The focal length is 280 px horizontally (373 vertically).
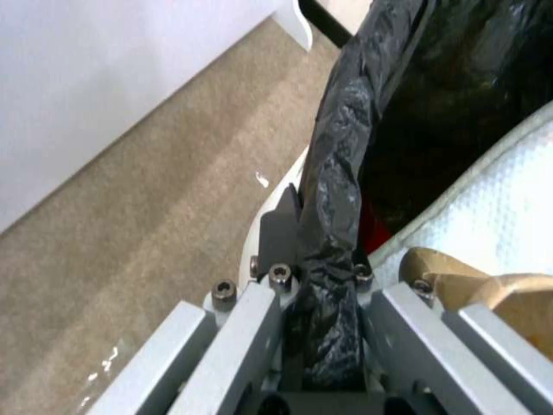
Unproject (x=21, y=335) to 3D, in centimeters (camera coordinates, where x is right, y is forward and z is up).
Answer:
(-33.1, 36.4, -12.8)

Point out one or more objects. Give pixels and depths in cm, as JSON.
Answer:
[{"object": "crinkly black bag", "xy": [337, 190], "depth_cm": 10.0}]

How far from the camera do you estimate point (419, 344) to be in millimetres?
72

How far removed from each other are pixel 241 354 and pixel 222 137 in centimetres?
56.3

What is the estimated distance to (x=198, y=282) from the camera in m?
0.469

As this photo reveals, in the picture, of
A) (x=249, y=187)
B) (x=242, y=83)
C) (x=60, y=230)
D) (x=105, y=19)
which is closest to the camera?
(x=105, y=19)

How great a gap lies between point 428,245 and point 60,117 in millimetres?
465

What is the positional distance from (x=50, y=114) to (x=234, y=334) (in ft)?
1.433

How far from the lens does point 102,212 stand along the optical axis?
45.8 centimetres

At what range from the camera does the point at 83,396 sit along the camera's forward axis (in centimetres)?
36.1

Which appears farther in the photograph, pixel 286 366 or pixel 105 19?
pixel 105 19

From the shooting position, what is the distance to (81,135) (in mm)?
438

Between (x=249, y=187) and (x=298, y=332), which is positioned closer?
(x=298, y=332)

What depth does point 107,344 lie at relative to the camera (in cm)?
39.2

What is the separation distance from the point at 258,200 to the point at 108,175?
27.0 centimetres

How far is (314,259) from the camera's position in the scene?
0.307 feet

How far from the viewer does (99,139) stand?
0.475 meters

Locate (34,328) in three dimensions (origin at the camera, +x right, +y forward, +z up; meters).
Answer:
(-0.320, 0.372, -0.124)
